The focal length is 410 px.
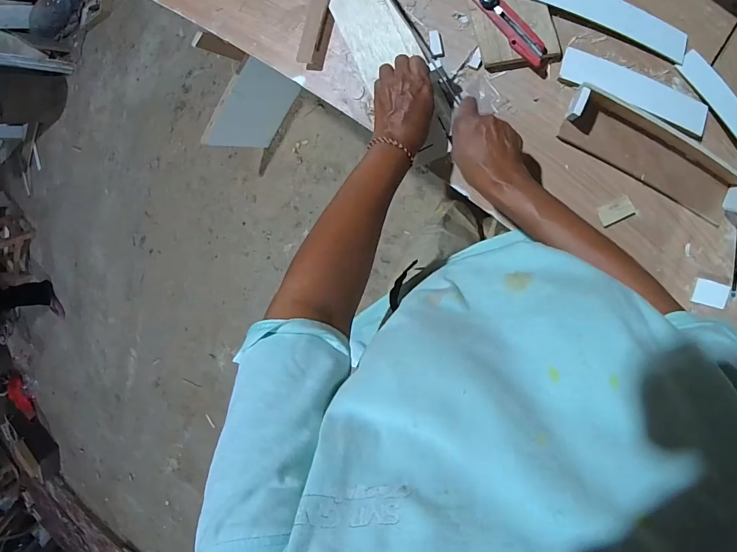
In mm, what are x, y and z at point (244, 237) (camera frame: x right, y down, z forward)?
(-464, -140, 1484)

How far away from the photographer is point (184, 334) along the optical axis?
1654mm

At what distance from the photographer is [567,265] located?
11.73 inches

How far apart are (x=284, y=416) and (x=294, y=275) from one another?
0.390 feet

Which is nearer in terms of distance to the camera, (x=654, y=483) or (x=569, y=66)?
(x=654, y=483)

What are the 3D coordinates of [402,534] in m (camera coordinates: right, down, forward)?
(0.011, 0.119, 0.163)

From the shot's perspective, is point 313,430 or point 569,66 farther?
point 569,66

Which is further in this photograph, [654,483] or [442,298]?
[442,298]

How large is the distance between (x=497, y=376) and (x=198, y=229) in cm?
154.7

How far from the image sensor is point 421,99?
16.31 inches

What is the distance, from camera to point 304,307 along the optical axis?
30.4 centimetres

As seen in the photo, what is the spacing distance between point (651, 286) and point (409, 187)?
1050 mm

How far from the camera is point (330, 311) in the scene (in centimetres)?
31.1

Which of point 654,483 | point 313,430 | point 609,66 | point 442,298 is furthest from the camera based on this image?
point 609,66

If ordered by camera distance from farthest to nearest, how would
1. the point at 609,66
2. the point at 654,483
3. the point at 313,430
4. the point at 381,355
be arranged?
the point at 609,66, the point at 381,355, the point at 313,430, the point at 654,483

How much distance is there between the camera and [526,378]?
0.748 ft

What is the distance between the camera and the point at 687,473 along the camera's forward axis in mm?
140

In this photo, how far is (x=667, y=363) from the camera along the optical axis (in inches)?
7.60

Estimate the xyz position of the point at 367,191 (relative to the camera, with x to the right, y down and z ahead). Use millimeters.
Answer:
(-2, -74, 358)

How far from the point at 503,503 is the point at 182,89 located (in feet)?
5.878

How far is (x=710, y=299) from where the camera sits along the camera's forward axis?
418 millimetres

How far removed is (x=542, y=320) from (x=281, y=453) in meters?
0.186

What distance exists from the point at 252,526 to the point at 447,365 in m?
0.148
